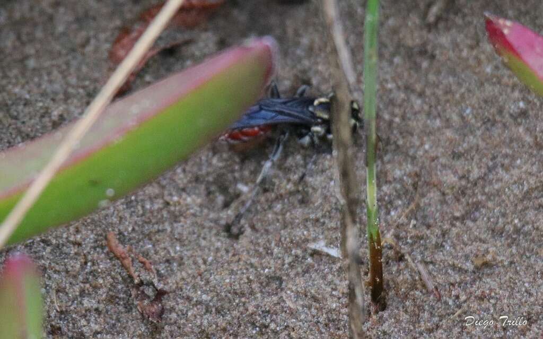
The overall length of the plant debris @ (140,279) works out to 1.0 centimeters.
The longest side of the black wasp @ (288,122) is approximately 1.9 centimeters.
The image puts the plant debris @ (140,279) at a depth of 9.7 centimeters.
From the viewpoint of this photo, the black wasp @ (288,122) is 11.1 centimeters away.
